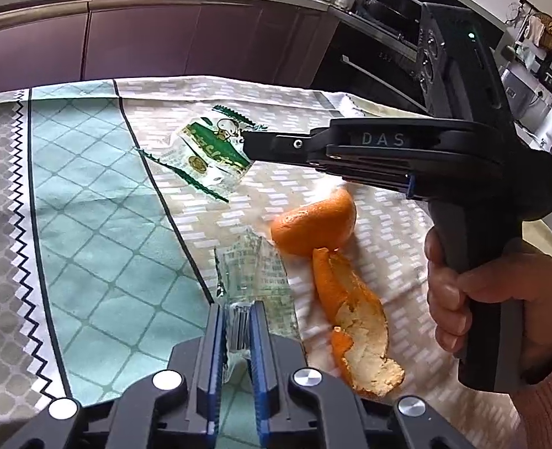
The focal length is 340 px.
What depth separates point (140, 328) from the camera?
14.8 centimetres

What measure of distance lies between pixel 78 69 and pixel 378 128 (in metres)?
0.592

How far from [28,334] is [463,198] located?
0.220m

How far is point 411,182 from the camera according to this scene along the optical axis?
17.7 cm

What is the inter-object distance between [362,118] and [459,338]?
12.5 cm

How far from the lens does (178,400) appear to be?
2.89 inches

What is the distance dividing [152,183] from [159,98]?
4.85 inches

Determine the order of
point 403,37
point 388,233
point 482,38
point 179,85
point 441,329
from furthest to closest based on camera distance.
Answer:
point 403,37 → point 179,85 → point 388,233 → point 441,329 → point 482,38

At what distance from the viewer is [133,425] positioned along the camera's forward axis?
0.195ft

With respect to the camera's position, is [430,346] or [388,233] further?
[388,233]

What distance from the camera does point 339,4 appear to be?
1690 millimetres

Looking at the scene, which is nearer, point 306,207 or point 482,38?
point 482,38

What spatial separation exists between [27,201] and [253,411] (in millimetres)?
173

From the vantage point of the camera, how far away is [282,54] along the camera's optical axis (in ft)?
4.427

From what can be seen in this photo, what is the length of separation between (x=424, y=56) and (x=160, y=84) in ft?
0.816

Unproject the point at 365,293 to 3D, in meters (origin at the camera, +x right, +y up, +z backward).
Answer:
(0.055, -0.041, -0.199)

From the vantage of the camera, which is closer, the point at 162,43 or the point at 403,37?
the point at 162,43

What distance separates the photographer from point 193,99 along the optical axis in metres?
0.318

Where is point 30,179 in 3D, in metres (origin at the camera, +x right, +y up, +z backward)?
(-0.156, 0.030, -0.175)

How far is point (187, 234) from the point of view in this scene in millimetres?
201

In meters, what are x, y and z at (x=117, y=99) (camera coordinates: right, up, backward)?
(-0.140, 0.114, -0.267)

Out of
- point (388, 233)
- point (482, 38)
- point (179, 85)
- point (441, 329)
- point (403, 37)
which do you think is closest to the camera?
point (482, 38)

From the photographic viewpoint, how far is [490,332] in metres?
0.154
